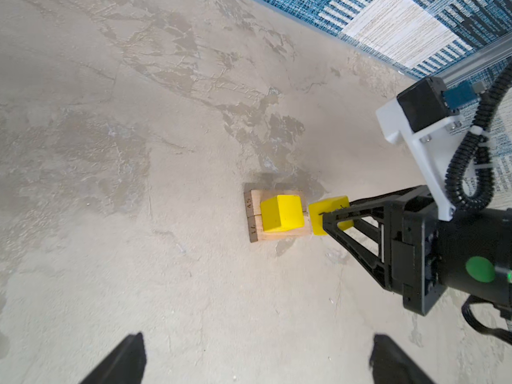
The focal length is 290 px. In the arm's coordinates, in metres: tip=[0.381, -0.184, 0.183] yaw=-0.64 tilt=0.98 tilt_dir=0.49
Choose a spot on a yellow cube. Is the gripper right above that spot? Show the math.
Yellow cube: at (282, 213)
Going straight down, the gripper lands at: (135, 302)
Offset right in the picture ≈ 0.113 m
Offset up in the picture ≈ 0.072 m
Picture right, in the arm's axes = (cos(yaw), sin(yaw)) = (cos(-0.64), sin(-0.64)) = (0.802, -0.597)
Picture up, in the arm's axes = (-sin(yaw), cos(yaw)) = (0.597, 0.802)
Move = offset right × picture right + offset up × picture up = 0.113 × (0.802, -0.597) + 0.072 × (0.597, 0.802) = (0.134, -0.010) m
Target = tip + move = (0.381, -0.184) + (0.134, -0.010) = (0.515, -0.194) m
Distance to move = √(0.134² + (-0.010)²) = 0.134 m
Lined up (within 0.02 m)? 0.134 ≥ 0.02, so no
